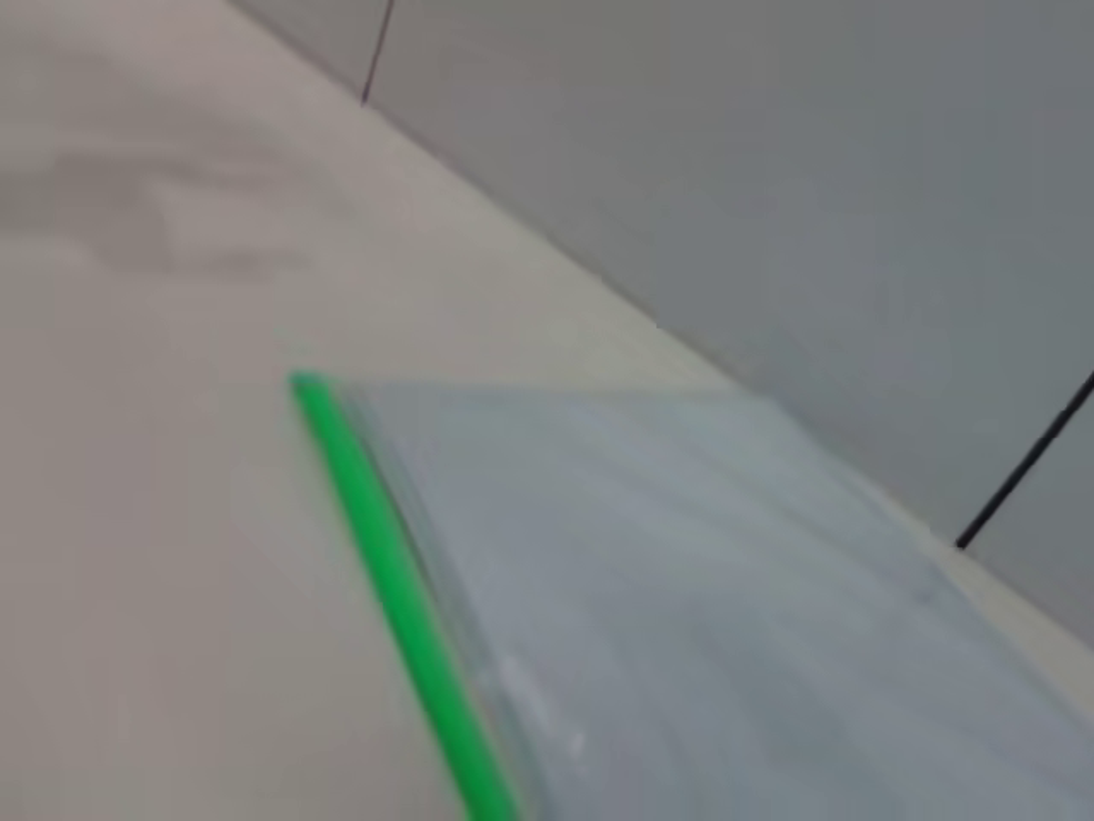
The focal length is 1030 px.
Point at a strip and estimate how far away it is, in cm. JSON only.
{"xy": [370, 512], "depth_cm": 31.8}
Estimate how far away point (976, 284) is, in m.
0.416
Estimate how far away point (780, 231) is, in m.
0.462
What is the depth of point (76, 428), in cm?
30.0
